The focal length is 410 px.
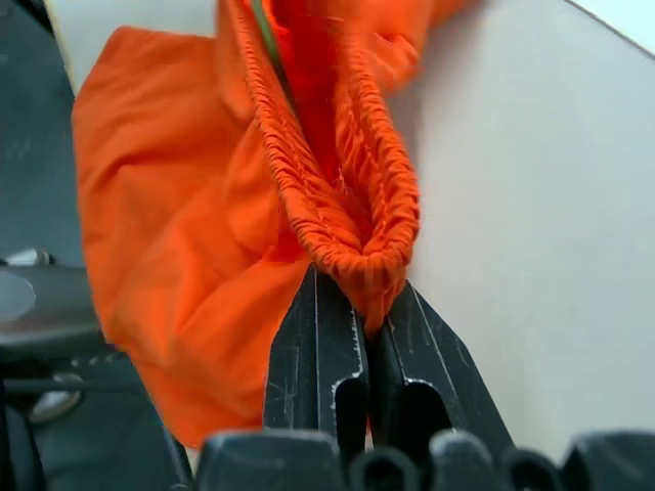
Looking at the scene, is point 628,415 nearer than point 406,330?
No

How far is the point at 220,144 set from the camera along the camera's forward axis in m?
0.22

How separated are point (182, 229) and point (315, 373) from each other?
14.5 cm

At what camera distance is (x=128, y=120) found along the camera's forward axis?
0.765 feet

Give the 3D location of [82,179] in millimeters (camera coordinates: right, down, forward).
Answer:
(-140, -38, 234)

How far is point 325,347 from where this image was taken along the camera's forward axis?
6.2 cm

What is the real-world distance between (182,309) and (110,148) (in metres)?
0.12

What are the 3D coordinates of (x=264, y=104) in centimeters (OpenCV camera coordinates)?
(-1.4, -3.5, 10.1)

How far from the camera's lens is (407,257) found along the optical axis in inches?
2.58

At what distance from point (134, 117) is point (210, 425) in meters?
0.18

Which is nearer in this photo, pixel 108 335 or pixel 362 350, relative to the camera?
pixel 362 350

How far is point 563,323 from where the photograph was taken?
0.635 ft

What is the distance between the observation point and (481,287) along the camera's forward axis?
20.5 cm

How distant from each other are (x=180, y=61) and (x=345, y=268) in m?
0.24

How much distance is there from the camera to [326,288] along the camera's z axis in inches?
2.75

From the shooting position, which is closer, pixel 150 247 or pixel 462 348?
pixel 462 348

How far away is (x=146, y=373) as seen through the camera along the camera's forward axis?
0.553 ft
